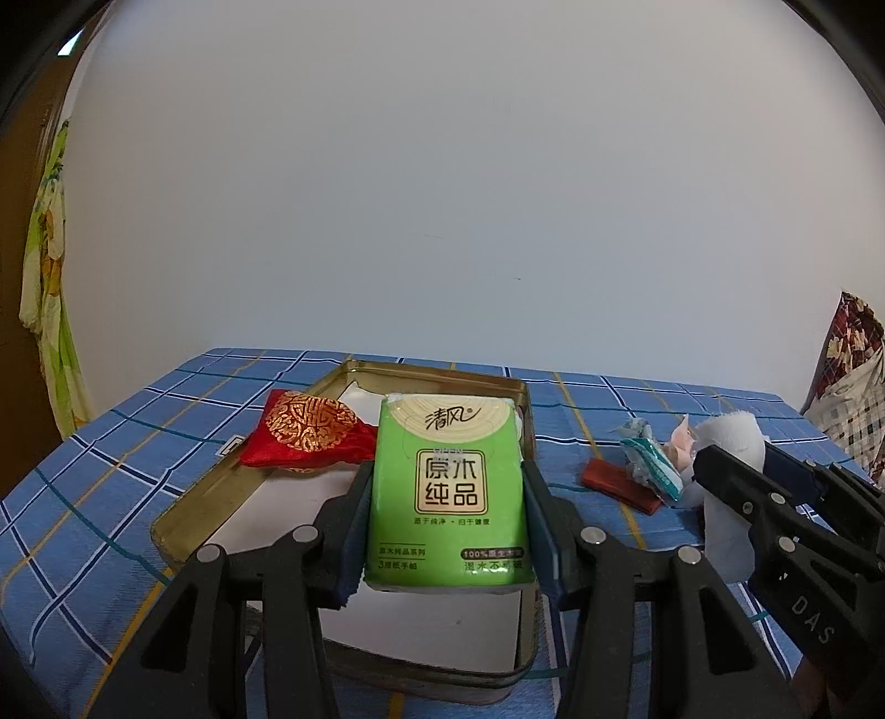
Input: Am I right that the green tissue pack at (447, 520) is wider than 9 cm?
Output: No.
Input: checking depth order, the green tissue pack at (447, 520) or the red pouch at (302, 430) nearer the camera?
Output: green tissue pack
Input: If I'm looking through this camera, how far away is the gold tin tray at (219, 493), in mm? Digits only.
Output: 187
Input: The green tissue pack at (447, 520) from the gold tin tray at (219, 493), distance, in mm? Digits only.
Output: 180
